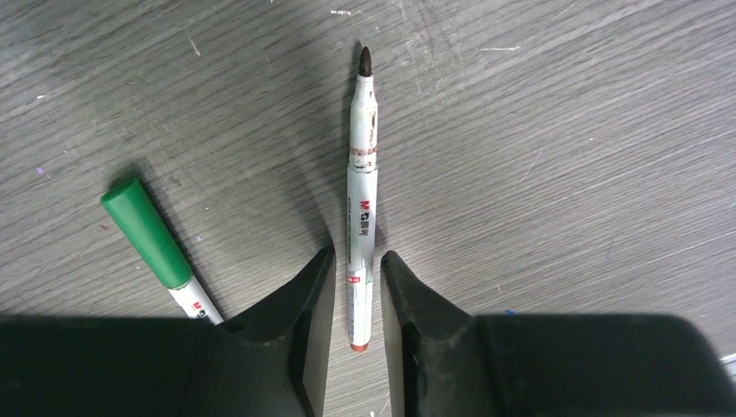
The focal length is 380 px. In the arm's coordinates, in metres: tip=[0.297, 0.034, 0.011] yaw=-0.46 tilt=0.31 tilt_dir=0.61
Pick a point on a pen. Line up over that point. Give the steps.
Pen: pixel (364, 108)
Where the gripper would land: (356, 258)
Gap right in the image ≈ 0.002 m
Gap up in the image ≈ 0.063 m
Image right, in the arm's axes = (cos(yaw), sin(yaw)) = (cos(-0.46), sin(-0.46)) = (0.896, -0.444)
Image up, in the arm's axes = (-sin(yaw), cos(yaw)) = (0.444, 0.896)
Move = gap right × image right + gap up × image up = 0.002 × (0.896, -0.444) + 0.063 × (0.444, 0.896) = (0.030, 0.056) m
Target = tip + move = (0.297, 0.034) + (0.030, 0.056) = (0.327, 0.090) m
Length of the move = √(0.030² + 0.056²) = 0.064 m
Lined up to begin with (within 0.02 m)? 0.064 ≥ 0.02, so no
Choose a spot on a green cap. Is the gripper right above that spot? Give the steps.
Green cap: pixel (126, 203)
Where the gripper would land: (356, 258)
Gap right in the image ≈ -0.071 m
Gap up in the image ≈ 0.039 m
Image right, in the arm's axes = (cos(yaw), sin(yaw)) = (cos(-0.46), sin(-0.46)) = (0.896, -0.444)
Image up, in the arm's axes = (-sin(yaw), cos(yaw)) = (0.444, 0.896)
Move = gap right × image right + gap up × image up = -0.071 × (0.896, -0.444) + 0.039 × (0.444, 0.896) = (-0.046, 0.066) m
Target = tip + move = (0.297, 0.034) + (-0.046, 0.066) = (0.251, 0.100) m
Length of the move = √((-0.046)² + 0.066²) = 0.080 m
Lined up (within 0.02 m)? 0.080 ≥ 0.02, so no
